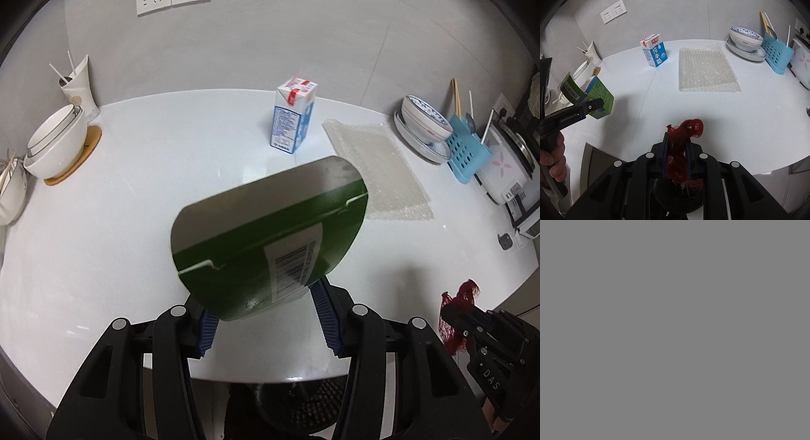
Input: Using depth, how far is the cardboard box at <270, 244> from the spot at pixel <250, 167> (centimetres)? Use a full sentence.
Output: The actual distance between the cardboard box at <270, 244> and the spot at pixel <250, 167> is close to 26.2 cm.
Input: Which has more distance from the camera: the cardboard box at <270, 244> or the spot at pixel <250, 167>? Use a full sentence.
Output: Seen from the camera, of the spot at pixel <250, 167> and the cardboard box at <270, 244> the further one is the spot at pixel <250, 167>.
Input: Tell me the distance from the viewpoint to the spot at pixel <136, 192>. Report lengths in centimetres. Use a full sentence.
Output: The spot at pixel <136, 192> lies at roughly 25.9 cm from the camera.
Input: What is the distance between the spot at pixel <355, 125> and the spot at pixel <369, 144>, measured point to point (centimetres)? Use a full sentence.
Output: The spot at pixel <355, 125> and the spot at pixel <369, 144> are 6.1 cm apart.
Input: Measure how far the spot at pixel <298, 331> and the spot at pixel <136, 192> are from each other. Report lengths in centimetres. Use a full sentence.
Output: Measured point to point, the spot at pixel <298, 331> and the spot at pixel <136, 192> are 28.4 cm apart.
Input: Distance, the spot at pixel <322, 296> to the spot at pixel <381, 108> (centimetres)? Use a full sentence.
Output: Between the spot at pixel <322, 296> and the spot at pixel <381, 108>, the distance is 56.5 cm.
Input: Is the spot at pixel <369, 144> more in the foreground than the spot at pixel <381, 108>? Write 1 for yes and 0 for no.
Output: 1
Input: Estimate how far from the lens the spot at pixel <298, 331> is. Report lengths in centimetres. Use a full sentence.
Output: The spot at pixel <298, 331> has a depth from the camera of 19.5 cm.
